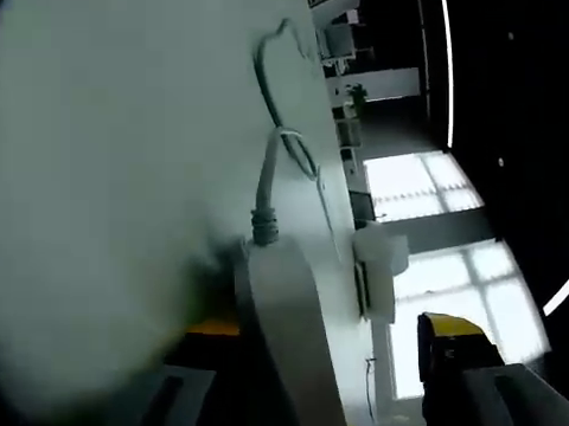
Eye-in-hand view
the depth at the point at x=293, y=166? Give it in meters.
0.282 meters
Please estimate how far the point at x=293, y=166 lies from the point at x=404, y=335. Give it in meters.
2.607 meters
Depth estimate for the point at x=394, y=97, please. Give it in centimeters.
487.4 centimeters
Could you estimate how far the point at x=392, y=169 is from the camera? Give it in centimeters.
408.0 centimeters
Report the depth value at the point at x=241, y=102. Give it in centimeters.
16.2 centimeters
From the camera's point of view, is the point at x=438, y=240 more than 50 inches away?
yes
